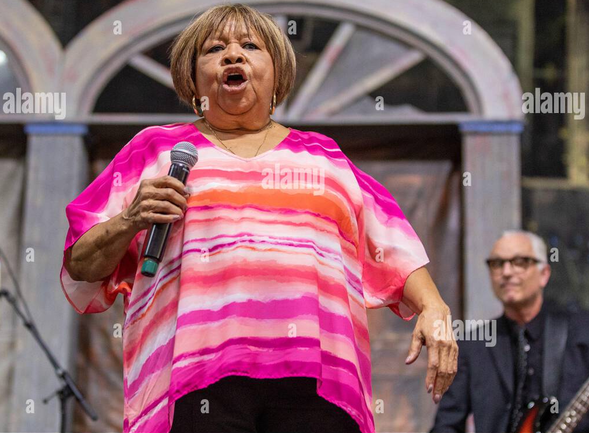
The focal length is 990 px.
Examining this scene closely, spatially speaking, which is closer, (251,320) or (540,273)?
(251,320)

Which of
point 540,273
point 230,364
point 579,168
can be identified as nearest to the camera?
point 230,364

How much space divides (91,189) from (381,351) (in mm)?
3484

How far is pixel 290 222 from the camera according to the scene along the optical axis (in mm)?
1705

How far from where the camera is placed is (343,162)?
1.85m

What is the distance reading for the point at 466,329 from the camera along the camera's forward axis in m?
4.48

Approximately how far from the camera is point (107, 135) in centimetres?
533

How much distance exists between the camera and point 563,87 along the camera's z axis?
5.11 metres

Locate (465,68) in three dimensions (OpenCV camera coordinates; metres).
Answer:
(0.89, -0.77, 5.16)

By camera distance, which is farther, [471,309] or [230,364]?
[471,309]

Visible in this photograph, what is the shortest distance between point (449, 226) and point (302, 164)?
3575 mm

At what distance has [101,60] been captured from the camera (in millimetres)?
5241

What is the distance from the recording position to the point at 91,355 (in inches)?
205

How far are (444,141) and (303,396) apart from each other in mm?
3834

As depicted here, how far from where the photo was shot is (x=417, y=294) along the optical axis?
5.89 feet

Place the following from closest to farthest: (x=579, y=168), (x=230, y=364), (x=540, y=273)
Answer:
(x=230, y=364) → (x=540, y=273) → (x=579, y=168)

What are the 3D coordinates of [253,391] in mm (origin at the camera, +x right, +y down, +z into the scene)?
(-67, 287, 1631)

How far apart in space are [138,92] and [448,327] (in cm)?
381

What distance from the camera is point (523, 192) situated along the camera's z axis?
16.6 feet

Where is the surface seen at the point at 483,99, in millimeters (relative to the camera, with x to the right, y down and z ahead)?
(979, -606, 5125)

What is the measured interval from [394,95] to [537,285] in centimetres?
144

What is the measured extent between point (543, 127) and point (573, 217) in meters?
0.49

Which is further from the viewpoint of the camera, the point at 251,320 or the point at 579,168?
the point at 579,168
